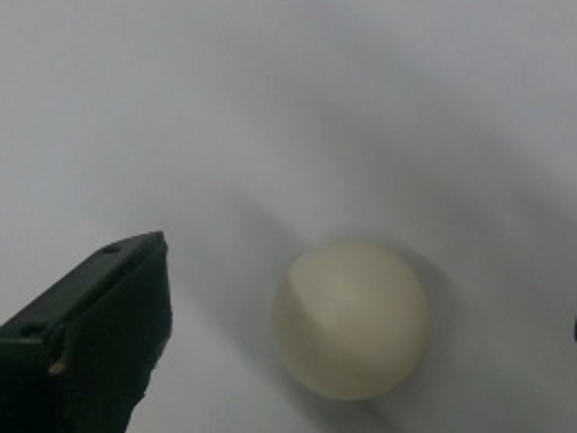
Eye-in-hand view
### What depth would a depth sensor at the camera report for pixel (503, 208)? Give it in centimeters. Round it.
15

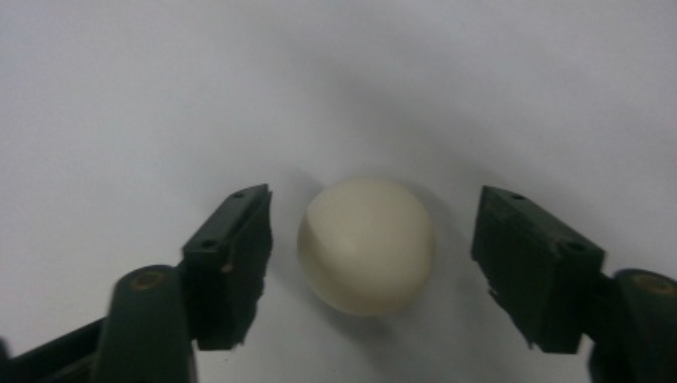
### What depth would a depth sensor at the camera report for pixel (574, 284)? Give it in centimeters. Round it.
7

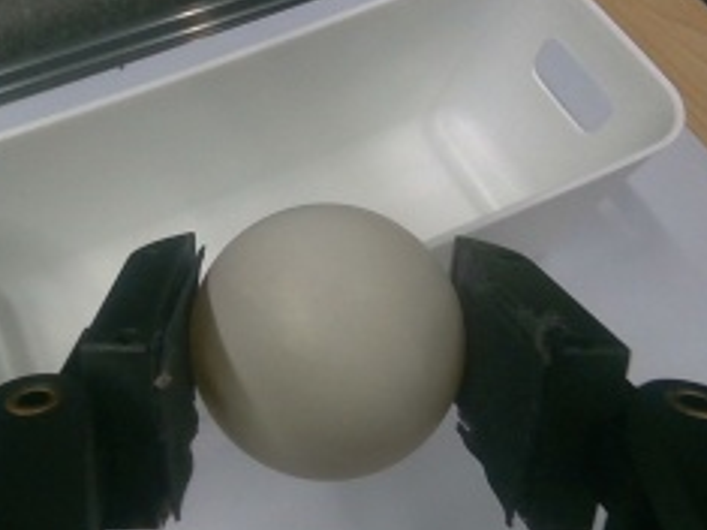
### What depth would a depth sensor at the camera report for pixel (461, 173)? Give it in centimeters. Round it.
33

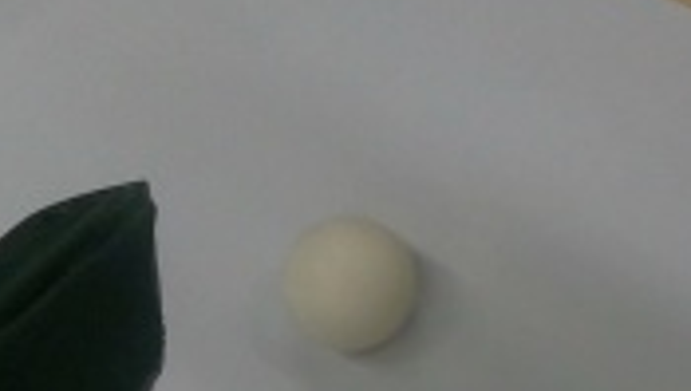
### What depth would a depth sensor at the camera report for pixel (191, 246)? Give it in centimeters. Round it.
30

